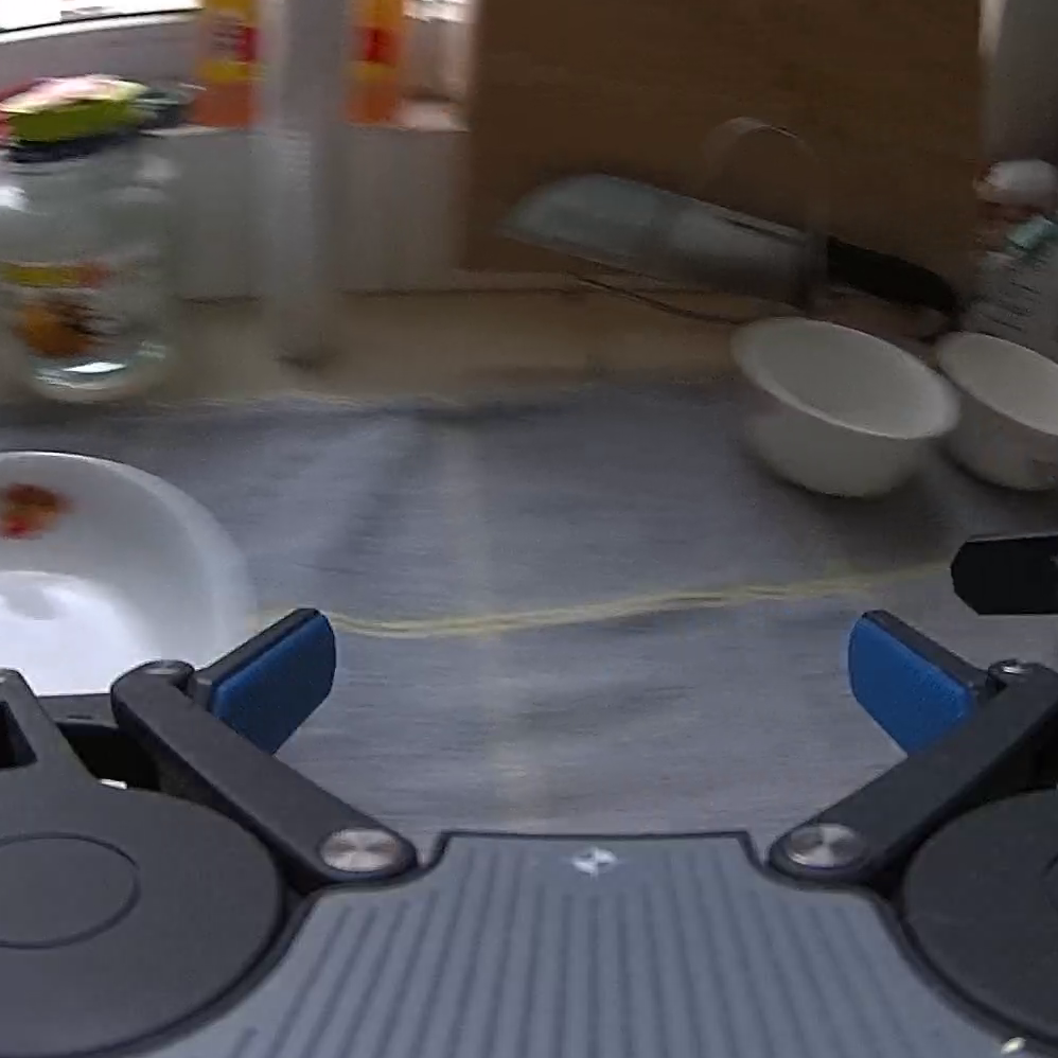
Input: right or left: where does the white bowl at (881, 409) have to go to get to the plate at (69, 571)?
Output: left
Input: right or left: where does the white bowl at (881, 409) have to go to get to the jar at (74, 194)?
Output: left
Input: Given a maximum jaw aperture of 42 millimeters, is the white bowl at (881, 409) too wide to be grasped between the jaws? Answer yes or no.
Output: yes
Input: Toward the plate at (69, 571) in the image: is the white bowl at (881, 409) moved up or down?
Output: down
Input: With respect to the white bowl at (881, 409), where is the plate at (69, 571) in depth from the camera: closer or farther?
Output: closer
